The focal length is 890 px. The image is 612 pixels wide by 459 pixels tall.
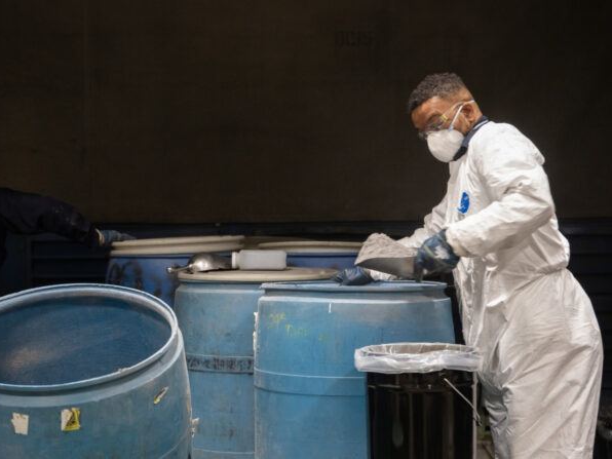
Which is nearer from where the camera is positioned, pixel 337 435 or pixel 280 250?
pixel 337 435

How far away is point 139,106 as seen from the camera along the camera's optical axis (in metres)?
5.36

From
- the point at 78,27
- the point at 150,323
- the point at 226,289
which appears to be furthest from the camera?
the point at 78,27

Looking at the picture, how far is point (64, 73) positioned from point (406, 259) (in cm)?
312

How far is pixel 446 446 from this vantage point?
2.68m

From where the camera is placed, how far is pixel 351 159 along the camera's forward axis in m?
5.47

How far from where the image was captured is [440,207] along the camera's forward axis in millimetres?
3659

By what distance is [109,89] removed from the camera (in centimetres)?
534

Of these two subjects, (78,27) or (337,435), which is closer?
(337,435)

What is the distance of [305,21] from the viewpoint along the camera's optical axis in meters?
5.45

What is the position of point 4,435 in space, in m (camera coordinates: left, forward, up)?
(0.76, 2.26, -0.52)

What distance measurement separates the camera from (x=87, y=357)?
2.85 m

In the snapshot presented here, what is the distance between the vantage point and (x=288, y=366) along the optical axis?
2.97 m

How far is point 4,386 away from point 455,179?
186cm

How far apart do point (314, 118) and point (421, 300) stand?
2.64 meters

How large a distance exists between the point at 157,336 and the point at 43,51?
10.2 feet

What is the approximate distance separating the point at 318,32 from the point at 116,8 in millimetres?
1217

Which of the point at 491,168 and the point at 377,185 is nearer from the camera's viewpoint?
the point at 491,168

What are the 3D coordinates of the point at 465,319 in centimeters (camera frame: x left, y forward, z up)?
(-57, 319, -32)

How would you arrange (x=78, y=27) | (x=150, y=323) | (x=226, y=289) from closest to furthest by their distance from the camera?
(x=150, y=323) < (x=226, y=289) < (x=78, y=27)

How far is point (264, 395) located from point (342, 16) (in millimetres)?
3063

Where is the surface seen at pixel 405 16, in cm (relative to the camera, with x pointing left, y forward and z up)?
(-61, 550, 131)

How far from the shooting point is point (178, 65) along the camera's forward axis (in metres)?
5.38
